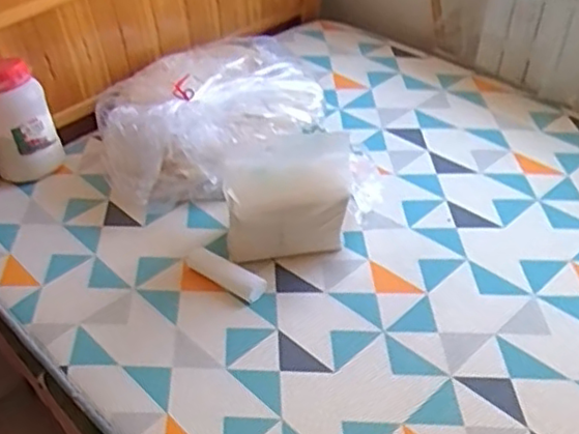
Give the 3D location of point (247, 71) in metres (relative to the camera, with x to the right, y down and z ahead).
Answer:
(-0.113, -0.374, 1.746)

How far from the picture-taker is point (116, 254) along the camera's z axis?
56.26 inches

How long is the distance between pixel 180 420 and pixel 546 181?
1.020 meters

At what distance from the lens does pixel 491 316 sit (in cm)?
128.9

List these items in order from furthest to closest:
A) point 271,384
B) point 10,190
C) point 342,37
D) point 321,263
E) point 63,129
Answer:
point 342,37 > point 63,129 > point 10,190 > point 321,263 > point 271,384

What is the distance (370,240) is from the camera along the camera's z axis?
1.462 m

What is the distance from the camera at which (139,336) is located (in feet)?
4.171

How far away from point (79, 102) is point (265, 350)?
1.026 m

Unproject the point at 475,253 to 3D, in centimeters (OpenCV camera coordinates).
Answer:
(38.8, 7.9, 142.9)

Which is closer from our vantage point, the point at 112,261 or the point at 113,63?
the point at 112,261

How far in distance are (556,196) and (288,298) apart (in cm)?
67.3

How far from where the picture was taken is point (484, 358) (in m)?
1.215

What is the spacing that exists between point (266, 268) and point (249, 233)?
0.095 meters

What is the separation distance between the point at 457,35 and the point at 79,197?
1183 mm

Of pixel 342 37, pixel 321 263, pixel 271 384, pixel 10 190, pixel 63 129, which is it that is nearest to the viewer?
pixel 271 384

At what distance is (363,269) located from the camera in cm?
139.7

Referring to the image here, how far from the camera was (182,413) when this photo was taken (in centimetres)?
112.9

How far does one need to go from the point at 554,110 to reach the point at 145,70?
111.1 cm

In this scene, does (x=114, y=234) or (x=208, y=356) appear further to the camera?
(x=114, y=234)

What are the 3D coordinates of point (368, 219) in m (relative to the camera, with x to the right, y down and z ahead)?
(0.168, 0.006, 1.456)

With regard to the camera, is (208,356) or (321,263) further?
(321,263)

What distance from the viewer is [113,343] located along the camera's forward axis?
1.253 metres

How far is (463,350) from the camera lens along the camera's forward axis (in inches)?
48.46
